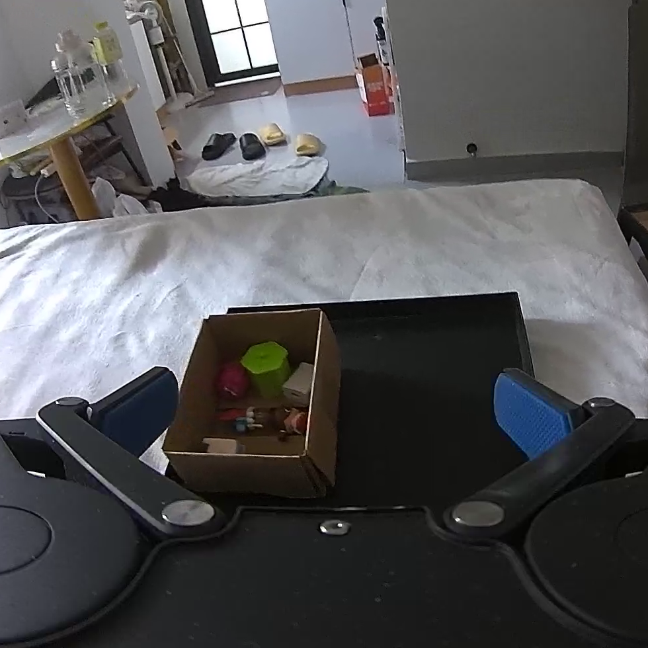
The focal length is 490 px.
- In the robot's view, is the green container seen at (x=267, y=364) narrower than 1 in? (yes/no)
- no
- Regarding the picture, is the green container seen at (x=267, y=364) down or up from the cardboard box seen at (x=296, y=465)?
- up
